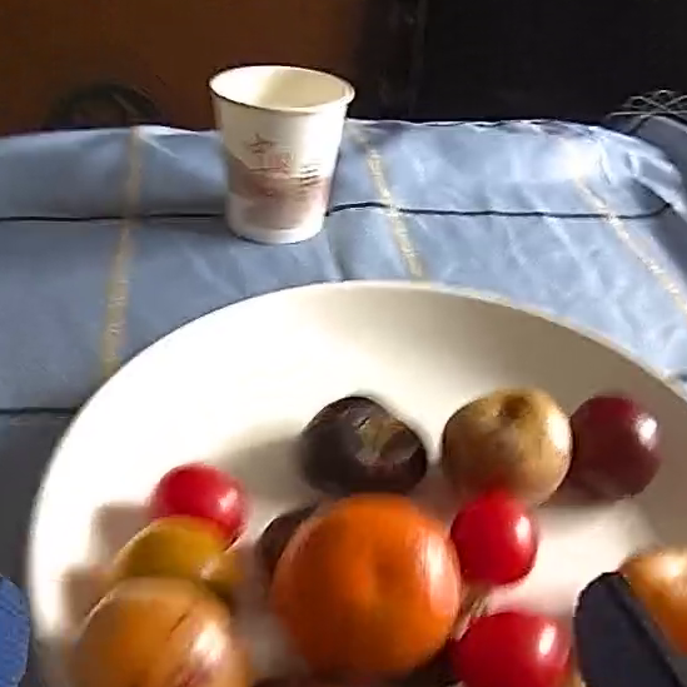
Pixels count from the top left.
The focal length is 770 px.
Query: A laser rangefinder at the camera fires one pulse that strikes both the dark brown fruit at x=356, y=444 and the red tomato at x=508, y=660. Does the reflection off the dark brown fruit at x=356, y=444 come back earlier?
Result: no
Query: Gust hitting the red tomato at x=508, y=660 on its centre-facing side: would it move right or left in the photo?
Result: right
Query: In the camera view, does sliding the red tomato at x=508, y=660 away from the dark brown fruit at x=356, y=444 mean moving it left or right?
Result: right
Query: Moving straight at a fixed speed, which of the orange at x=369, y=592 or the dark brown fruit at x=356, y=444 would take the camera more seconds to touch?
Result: the dark brown fruit
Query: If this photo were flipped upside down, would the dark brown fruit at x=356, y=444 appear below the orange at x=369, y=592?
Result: yes
